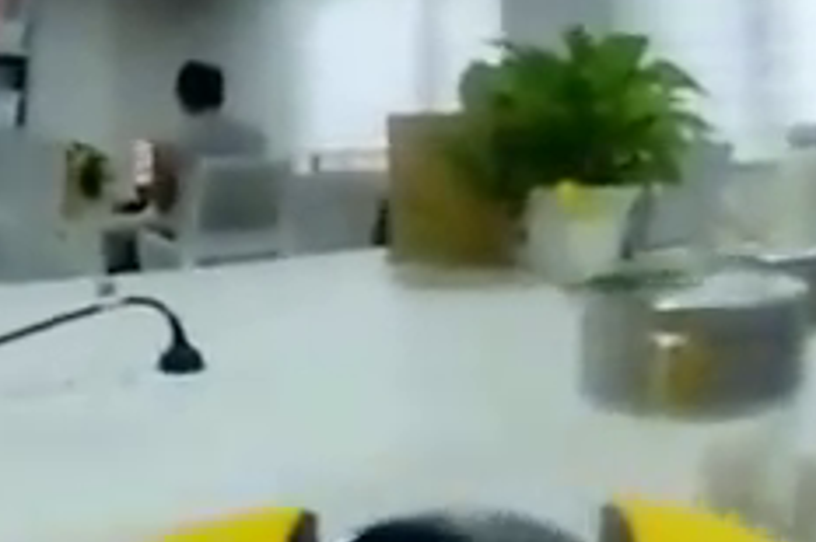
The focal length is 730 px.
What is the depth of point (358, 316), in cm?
78.2
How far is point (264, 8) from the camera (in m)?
4.856
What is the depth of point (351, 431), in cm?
41.8
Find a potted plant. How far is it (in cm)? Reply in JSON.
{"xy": [572, 127], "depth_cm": 101.9}
